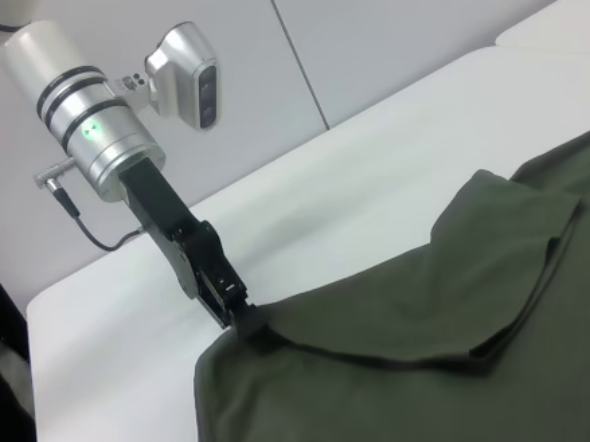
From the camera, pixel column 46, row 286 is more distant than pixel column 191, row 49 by 275 millimetres.
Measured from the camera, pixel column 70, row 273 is 897 millimetres away.
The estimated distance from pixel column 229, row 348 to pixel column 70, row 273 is 384 millimetres.
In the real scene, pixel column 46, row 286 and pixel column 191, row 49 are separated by 394 millimetres, point to point.
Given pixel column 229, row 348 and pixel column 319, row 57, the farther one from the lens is pixel column 319, row 57.
